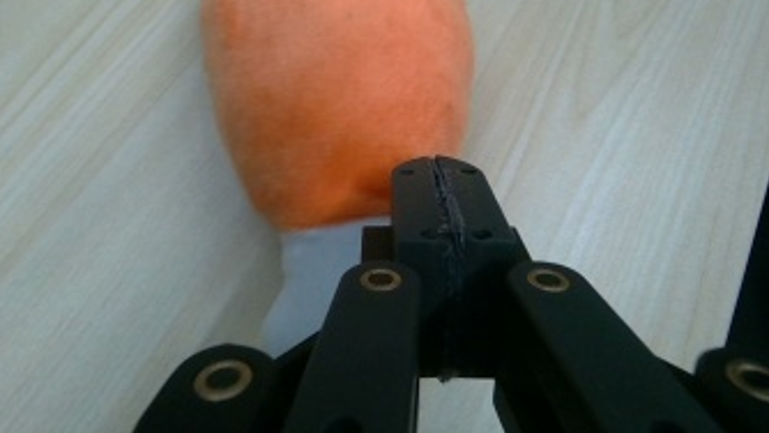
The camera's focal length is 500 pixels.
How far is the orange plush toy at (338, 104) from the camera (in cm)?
12.8
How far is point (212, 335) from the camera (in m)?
0.137
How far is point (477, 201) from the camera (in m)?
0.092
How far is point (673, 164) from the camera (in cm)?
17.3
